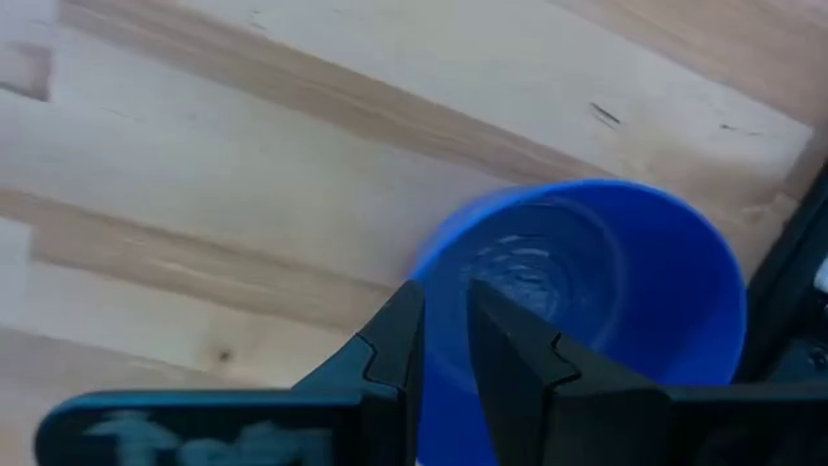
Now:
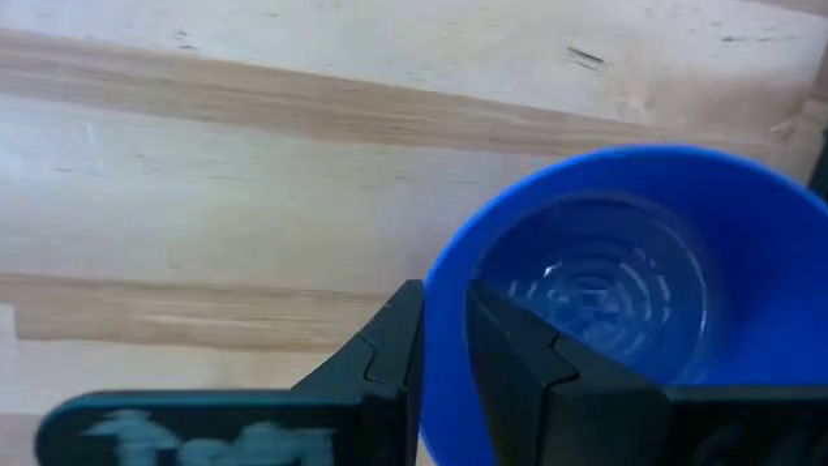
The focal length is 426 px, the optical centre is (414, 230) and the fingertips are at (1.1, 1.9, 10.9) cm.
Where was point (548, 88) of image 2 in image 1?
[566, 134]
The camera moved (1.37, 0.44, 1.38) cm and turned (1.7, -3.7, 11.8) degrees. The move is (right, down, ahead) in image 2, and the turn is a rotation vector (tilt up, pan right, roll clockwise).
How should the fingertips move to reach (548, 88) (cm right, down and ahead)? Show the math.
Same point in image 1: (566, 134)
Lens distortion: small
Corrected for the turn = (566, 134) rotated by (-1.7, 3.7, -11.8) degrees = (574, 113)
Disparity in x = 574 − 548 = 26 px
Pixels from centre = 574 − 414 = 160 px
Depth = (focal length × move right − pixels from centre × move ahead) / disparity = (426 × 1.37 − 160 × 1.38) / 26 = (583.62 − 220.8) / 26 = 362.82 / 26 = 14.0 cm
Right of the camera = (x − centre x) × depth / focal length = (548 − 414) × 14.0 / 426 = 4.4 cm
Down from the camera = (y − centre y) × depth / focal length = (88 − 230) × 14.0 / 426 = -4.7 cm
Offset = (right, down, depth) − fingertips = (4.4, -4.7, 14.0) − (1.1, 1.9, 10.9) = (3.3, -6.6, 3.1) cm
Between the fingers? no
